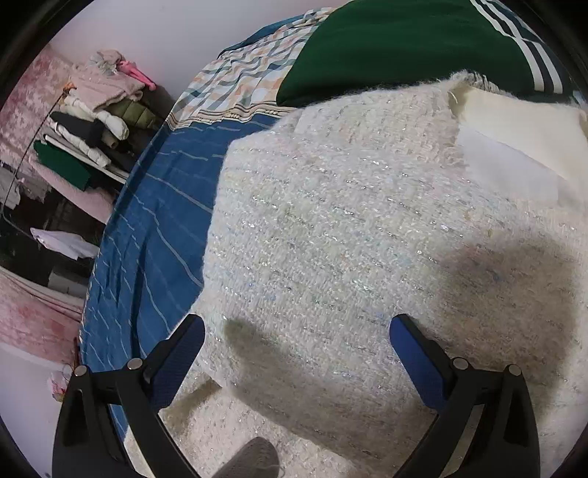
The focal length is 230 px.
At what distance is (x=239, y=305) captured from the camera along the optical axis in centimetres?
13.6

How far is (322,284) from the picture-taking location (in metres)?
0.120

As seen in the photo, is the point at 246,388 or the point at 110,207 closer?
the point at 246,388

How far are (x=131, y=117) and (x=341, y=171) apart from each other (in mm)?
1554

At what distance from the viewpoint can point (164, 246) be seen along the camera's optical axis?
0.260 m

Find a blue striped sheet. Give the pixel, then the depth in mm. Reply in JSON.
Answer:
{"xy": [162, 221], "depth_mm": 293}

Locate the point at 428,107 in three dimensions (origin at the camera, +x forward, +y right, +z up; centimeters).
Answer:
(11.3, 9.1, 9.8)

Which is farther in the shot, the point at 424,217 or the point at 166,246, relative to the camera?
the point at 166,246

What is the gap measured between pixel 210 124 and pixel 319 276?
0.384 meters

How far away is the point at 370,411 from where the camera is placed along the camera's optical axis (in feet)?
0.283

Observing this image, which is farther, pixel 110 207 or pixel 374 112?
pixel 110 207

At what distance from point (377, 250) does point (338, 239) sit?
0.022m

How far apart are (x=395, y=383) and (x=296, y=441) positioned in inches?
2.63

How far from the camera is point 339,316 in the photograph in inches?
4.43

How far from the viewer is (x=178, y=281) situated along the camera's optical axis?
8.65 inches

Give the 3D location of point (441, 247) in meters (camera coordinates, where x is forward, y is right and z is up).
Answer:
(0.096, 0.073, 0.001)

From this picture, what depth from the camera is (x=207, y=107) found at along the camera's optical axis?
42.2 cm

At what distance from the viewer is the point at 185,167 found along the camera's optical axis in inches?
12.70
